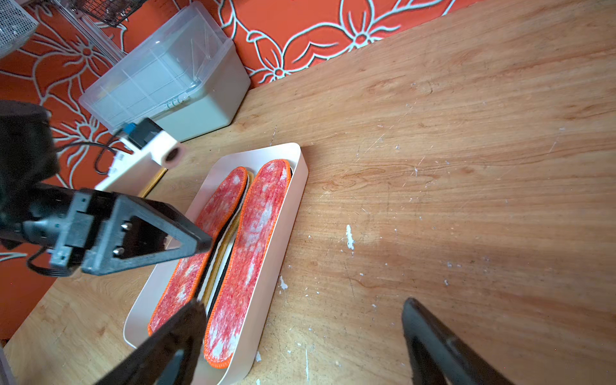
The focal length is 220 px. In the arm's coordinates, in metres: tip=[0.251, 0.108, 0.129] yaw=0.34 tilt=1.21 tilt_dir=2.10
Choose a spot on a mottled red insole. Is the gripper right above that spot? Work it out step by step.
Mottled red insole: at (266, 194)
Spot straight below the gripper: (367, 346)
Error right in the image ≈ -0.101 m
Error up in the image ≈ 0.161 m
Image right, in the arm's axes = (cos(yaw), sin(yaw)) = (cos(0.34), sin(0.34)) = (0.943, 0.333)
Image up, in the arm's axes = (-sin(yaw), cos(yaw)) = (-0.333, 0.943)
Move = error right × image right + error up × image up = -0.101 × (0.943, 0.333) + 0.161 × (-0.333, 0.943) = (-0.149, 0.118) m
New position = tip + move = (0.251, 0.108) + (-0.149, 0.118) = (0.102, 0.226) m
Length of the move = √((-0.149)² + 0.118²) = 0.190 m
Lined up (within 0.02 m)? 0.190 ≥ 0.02, so no
